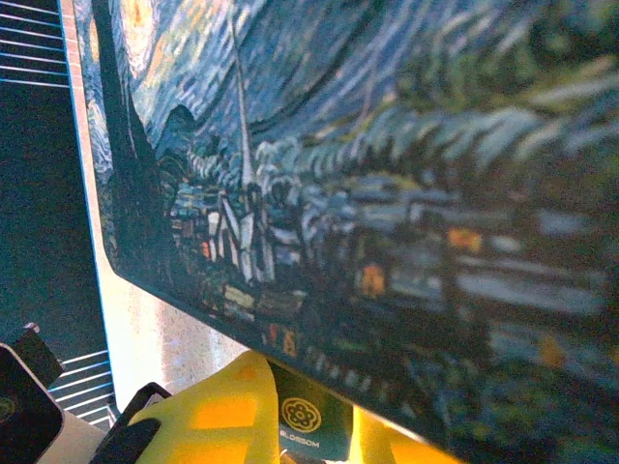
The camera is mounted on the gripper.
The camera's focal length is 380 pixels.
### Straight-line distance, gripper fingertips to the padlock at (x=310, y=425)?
0.013 metres.

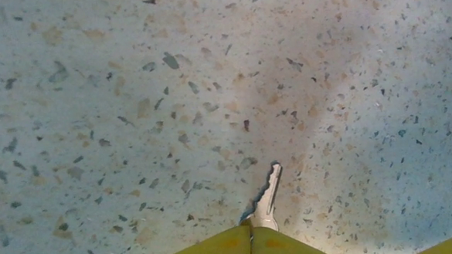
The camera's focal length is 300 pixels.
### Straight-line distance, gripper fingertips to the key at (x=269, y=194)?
0.017 metres.

